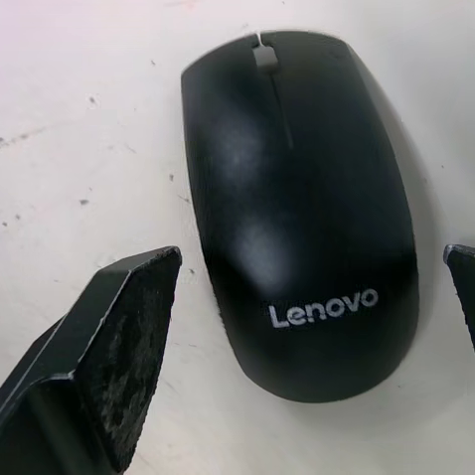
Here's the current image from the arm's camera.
Input: Looking at the mouse near (301,206), how wide is it? Measure in inches. Digits only.
Output: 2.2
Input: Can you estimate how long the mouse near (301,206) is? Measure in inches. Digits only.
Output: 4.1
